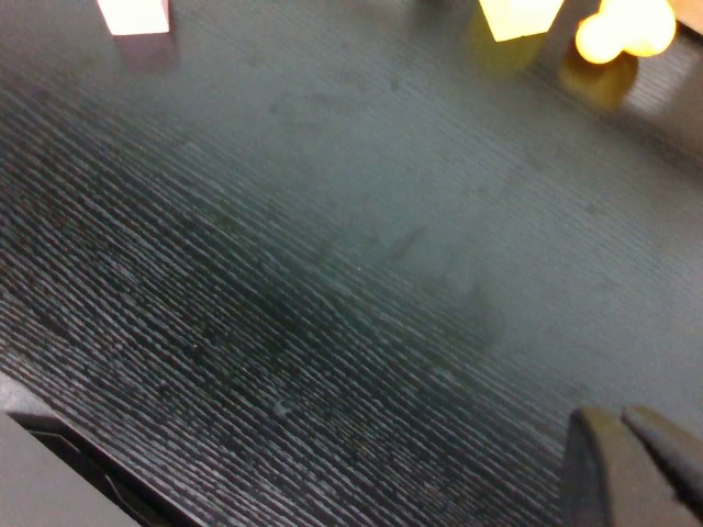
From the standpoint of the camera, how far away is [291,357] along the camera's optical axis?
1.171ft

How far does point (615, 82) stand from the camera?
0.42 metres

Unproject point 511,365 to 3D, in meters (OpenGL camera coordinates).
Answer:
(0.088, -0.047, -0.364)

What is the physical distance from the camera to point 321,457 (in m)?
0.34

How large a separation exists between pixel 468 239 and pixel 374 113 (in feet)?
0.32

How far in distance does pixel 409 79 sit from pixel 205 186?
141 mm

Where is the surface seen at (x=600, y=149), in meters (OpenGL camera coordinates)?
(0.152, 0.078, -0.408)

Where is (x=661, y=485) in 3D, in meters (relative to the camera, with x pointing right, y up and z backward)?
(0.042, -0.028, -0.089)

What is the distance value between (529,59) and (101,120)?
26.3cm

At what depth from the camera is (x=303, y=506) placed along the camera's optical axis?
336 millimetres

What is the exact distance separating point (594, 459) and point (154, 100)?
13.96 inches

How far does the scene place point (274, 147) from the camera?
1.283 feet

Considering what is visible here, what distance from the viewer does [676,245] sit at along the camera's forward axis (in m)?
0.39

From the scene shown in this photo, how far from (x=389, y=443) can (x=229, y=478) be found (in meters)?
0.08

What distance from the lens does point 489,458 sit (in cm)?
34.9

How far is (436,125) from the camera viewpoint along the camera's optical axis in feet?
1.33

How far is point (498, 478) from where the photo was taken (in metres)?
0.35

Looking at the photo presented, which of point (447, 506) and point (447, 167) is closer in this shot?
point (447, 506)

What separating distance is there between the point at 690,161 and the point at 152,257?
324mm
